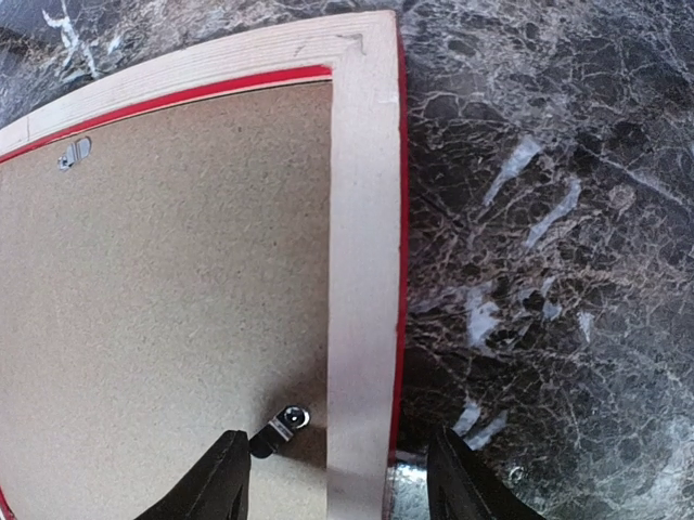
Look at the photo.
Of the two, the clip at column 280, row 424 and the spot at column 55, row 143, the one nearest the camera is the clip at column 280, row 424.
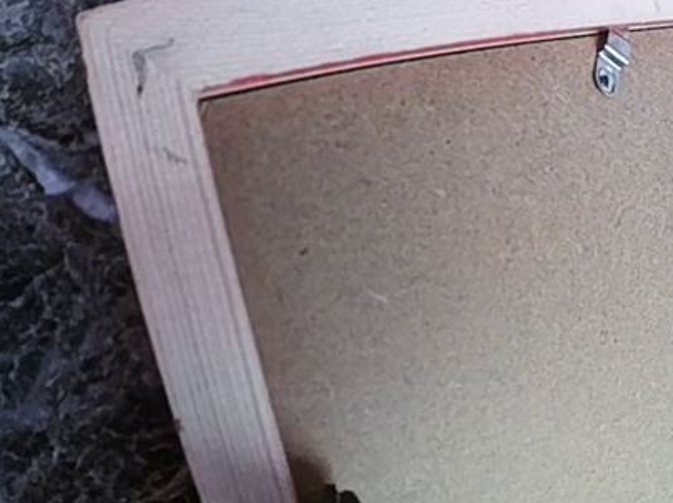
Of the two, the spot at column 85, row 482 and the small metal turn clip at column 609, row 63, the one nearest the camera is the spot at column 85, row 482.
